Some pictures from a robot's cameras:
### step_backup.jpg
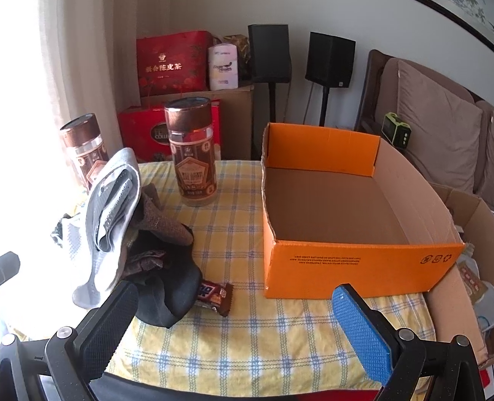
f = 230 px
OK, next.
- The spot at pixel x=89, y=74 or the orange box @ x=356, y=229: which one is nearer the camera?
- The orange box @ x=356, y=229
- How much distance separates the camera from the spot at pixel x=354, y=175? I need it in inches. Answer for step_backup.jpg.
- About 17.7 in
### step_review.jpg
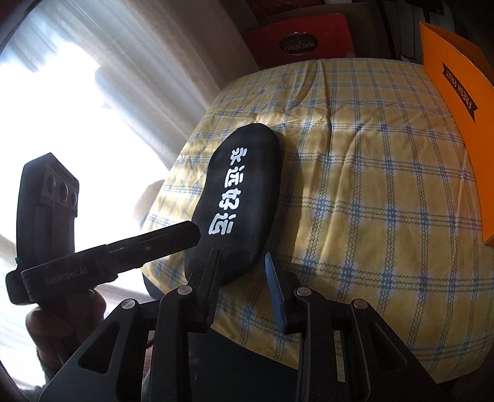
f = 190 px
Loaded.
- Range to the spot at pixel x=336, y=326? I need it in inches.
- About 2.5 in
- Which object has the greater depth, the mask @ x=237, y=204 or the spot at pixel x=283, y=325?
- The mask @ x=237, y=204
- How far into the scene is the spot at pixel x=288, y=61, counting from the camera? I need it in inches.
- About 17.7 in
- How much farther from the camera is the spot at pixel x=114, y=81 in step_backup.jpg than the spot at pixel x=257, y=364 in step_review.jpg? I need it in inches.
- 18.6 in
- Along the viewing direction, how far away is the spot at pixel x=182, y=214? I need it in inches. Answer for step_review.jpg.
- About 8.2 in
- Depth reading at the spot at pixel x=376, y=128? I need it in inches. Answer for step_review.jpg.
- About 5.5 in
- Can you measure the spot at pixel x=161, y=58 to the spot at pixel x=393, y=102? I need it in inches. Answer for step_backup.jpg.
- About 34.9 in
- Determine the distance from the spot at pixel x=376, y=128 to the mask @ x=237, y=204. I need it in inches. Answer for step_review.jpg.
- About 6.1 in
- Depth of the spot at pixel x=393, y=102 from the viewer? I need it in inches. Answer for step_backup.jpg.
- About 30.6 in
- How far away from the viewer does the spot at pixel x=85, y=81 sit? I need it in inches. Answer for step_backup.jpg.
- About 16.6 in
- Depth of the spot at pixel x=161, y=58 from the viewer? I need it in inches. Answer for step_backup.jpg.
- About 23.5 in
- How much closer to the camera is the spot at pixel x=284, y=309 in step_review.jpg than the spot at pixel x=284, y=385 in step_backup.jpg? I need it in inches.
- 3.6 in
